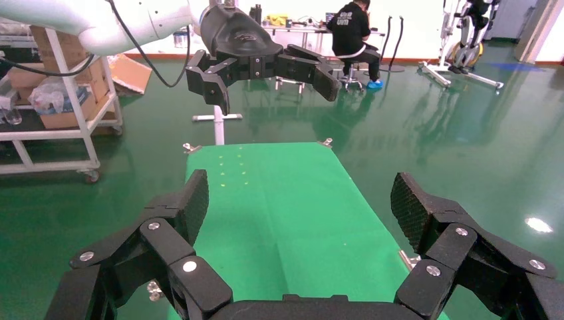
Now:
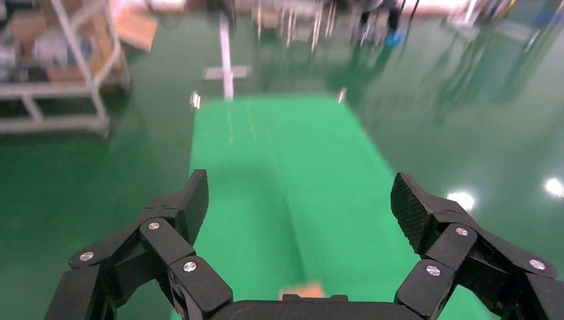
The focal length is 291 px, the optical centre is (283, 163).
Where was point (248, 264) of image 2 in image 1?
out of view
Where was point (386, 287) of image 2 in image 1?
out of view
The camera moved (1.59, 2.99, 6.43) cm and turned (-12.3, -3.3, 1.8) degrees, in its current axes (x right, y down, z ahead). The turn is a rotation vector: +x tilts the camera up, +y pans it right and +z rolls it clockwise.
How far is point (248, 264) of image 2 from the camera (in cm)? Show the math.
Same point in image 1: out of view, so can't triangulate
Depth by eye ≈ 62.7 cm
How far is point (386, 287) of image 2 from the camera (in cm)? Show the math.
Same point in image 1: out of view, so can't triangulate
Depth by eye ≈ 56.4 cm
